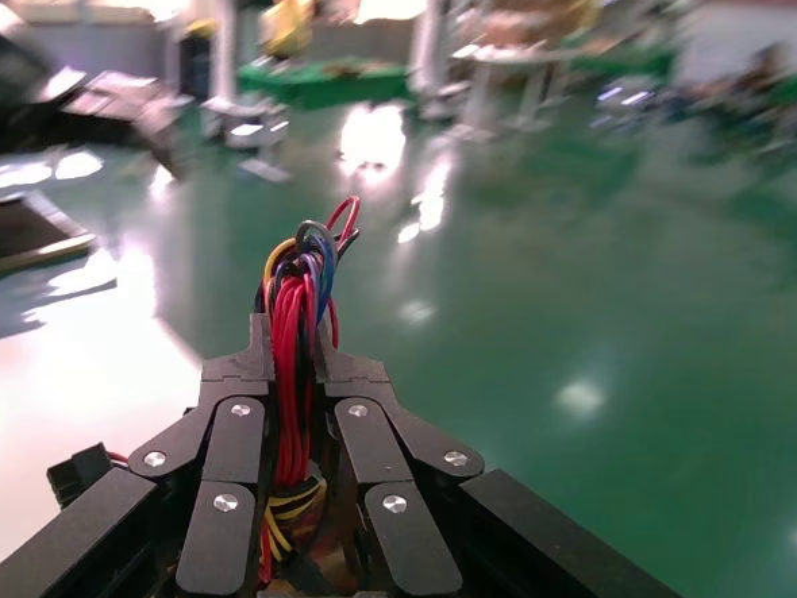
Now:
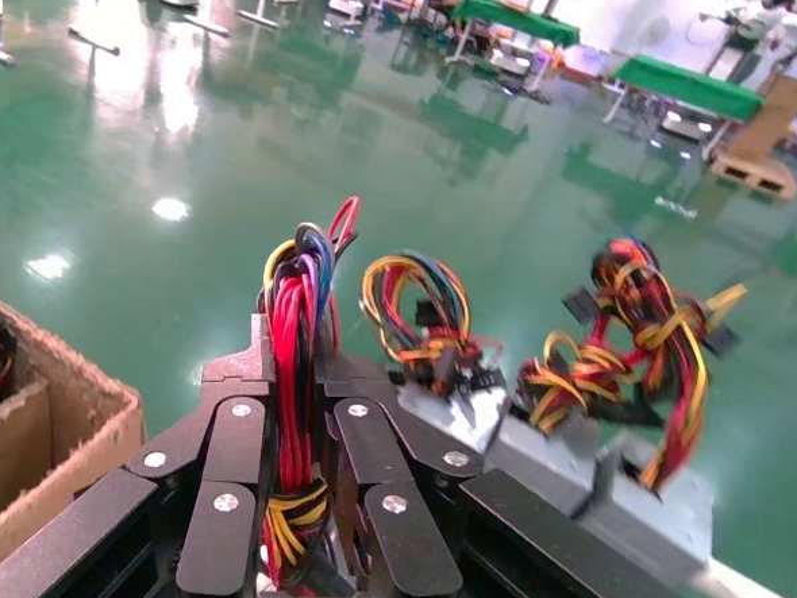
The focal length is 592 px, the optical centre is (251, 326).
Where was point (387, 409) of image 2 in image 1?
on the gripper
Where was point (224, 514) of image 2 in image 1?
on the gripper
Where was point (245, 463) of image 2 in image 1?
on the gripper
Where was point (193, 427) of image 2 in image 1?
on the gripper
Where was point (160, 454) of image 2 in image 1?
on the gripper
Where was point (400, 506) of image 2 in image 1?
on the gripper
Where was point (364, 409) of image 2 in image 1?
on the gripper
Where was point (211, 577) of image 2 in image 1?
on the gripper
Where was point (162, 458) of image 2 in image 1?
on the gripper
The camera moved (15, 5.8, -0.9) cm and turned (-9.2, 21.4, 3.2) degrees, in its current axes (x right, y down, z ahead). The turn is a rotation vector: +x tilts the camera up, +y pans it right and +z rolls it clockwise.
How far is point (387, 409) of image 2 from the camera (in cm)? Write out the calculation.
Same point in image 1: it moves with the camera, so can't triangulate
Estimated depth ≈ 11.5 cm
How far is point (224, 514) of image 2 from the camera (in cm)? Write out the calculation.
Same point in image 1: it moves with the camera, so can't triangulate
Estimated depth ≈ 8.7 cm
